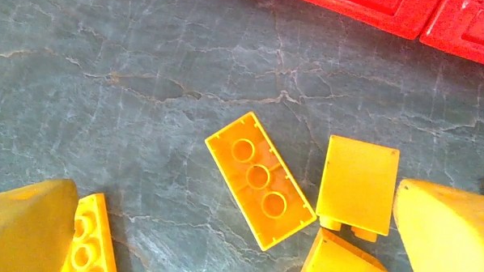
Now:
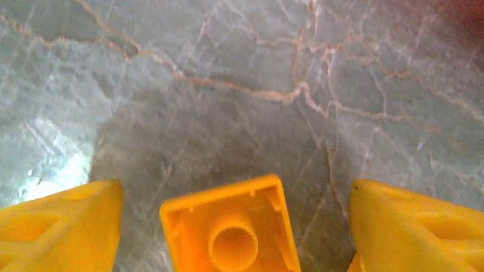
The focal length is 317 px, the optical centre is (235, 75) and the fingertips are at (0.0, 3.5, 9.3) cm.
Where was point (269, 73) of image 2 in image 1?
[265, 89]
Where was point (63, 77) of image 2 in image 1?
[170, 115]
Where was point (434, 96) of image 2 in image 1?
[358, 79]
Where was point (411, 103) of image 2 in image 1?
[346, 85]
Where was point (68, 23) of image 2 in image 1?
[169, 91]
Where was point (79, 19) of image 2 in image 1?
[174, 88]
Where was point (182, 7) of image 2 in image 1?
[217, 71]
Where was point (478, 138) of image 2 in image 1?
[394, 94]
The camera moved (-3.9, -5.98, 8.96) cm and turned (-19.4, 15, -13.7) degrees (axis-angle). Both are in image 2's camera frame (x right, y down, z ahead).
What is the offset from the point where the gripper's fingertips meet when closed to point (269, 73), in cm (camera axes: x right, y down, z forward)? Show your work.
Match in image 1: (265, 89)
Lens distortion: small
Without the rotation = (265, 89) rotated by (19.4, -15, 13.7) degrees = (190, -24)
Shift in y = -24 - 73 = -97 px
Pixels from centre = -24 - 75 = -99 px
Depth = (focal length * move down - pixels from centre * move ahead) / shift = (317 * (-5.98) - (-99) * 8.96) / (-97) = (-1895.66 - (-887.04)) / (-97) = -1008.62 / (-97) = 10.4 cm
Right of the camera = (x - centre x) * depth / focal length = (269 - 235) * 10.4 / 317 = 1.1 cm
Down from the camera = (y - centre y) * depth / focal length = (73 - 75) * 10.4 / 317 = -0.1 cm
From the fingertips = (right, down, depth) - fingertips = (1.1, -0.1, 10.4) - (0.0, 3.5, 9.3) = (1.1, -3.6, 1.1) cm
Between the fingers? no
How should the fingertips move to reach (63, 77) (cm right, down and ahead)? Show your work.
Match in image 1: (170, 115)
Lens distortion: small
Without the rotation = (170, 115) rotated by (19.4, -15, 13.7) degrees = (78, -24)
Shift in y = -24 - 77 = -101 px
Pixels from centre = -24 - 75 = -99 px
Depth = (focal length * move down - pixels from centre * move ahead) / shift = (317 * (-5.98) - (-99) * 8.96) / (-101) = (-1895.66 - (-887.04)) / (-101) = -1008.62 / (-101) = 10.0 cm
Right of the camera = (x - centre x) * depth / focal length = (63 - 235) * 10.0 / 317 = -5.4 cm
Down from the camera = (y - centre y) * depth / focal length = (77 - 75) * 10.0 / 317 = 0.1 cm
From the fingertips = (right, down, depth) - fingertips = (-5.4, 0.1, 10.0) - (0.0, 3.5, 9.3) = (-5.4, -3.4, 0.7) cm
Between the fingers? no
